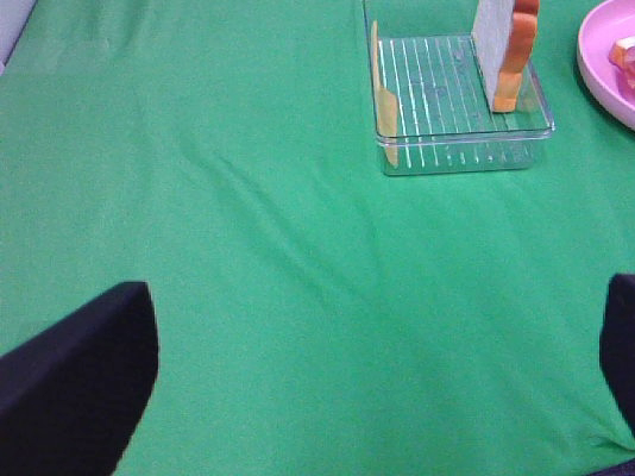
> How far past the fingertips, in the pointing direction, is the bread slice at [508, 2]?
Around 357 millimeters to go.
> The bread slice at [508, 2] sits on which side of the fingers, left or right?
Right, I think.
